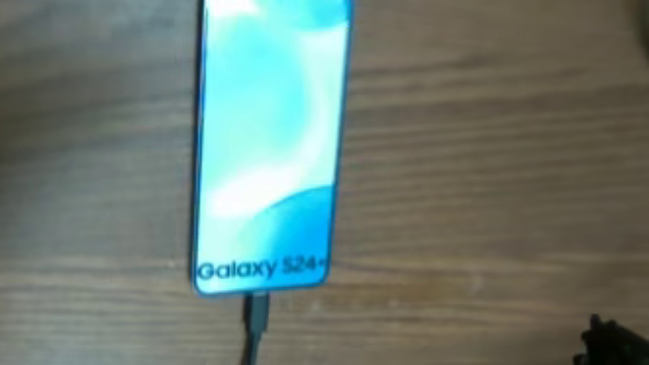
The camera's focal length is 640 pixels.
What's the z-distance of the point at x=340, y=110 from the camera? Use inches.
about 12.8 inches
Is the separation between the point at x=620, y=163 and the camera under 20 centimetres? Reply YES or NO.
NO
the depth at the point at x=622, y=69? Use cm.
about 40.9 centimetres
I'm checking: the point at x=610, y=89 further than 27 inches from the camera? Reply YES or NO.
NO
